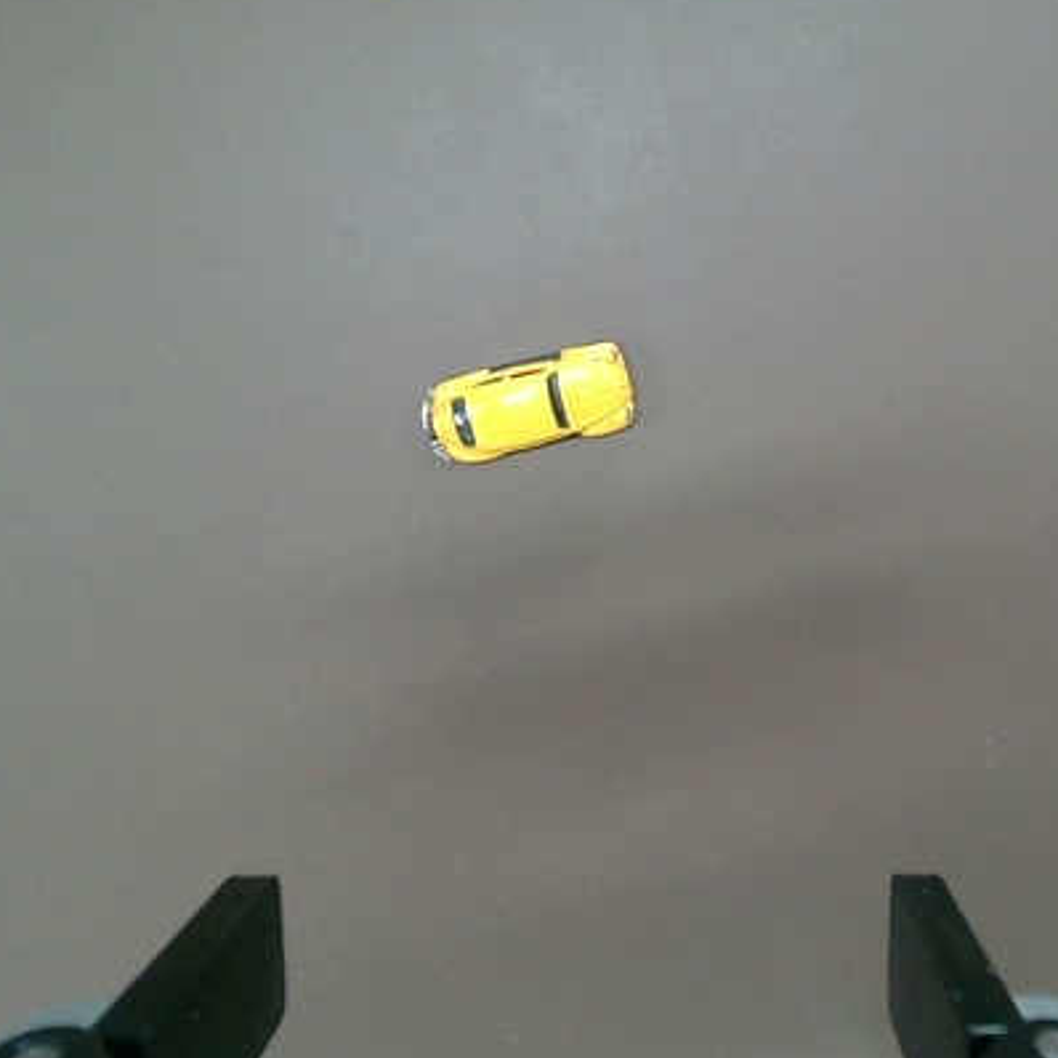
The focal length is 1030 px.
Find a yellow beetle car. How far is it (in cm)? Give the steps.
Pixel: (490, 413)
Endpoints: (423, 428), (631, 382)
Apparent size = sqrt((631 - 423)**2 + (428 - 382)**2) = 213 px
True size ~ 11.2 cm
Depth = focal length * true size / apparent size = 1030 * 11.2 / 213 = 54.2 cm
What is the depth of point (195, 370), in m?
0.55
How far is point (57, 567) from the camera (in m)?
0.56
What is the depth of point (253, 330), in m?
0.54
